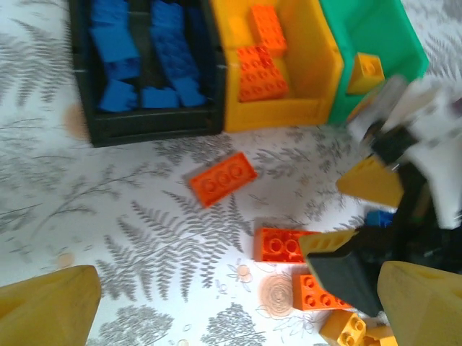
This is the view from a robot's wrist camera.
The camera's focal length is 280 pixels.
- wrist-cam TCP alignment to the yellow-orange bin at pixel x=310, y=66 (cm; count right and down as positive): [8.4, -4.3]
- delta to the blue brick at pixel x=120, y=97 (gripper frame) (cm; positive means right and down and forward): [-10.3, -2.3, 18.6]
- remaining stroke from the gripper tips to the red-orange lego at pixel x=228, y=176 (cm): 18.2
- depth reading for the yellow-orange bin at pixel x=310, y=66 (cm): 31.3
- hand lateral shift for the red-orange lego at pixel x=228, y=176 (cm; positive means right): -0.7
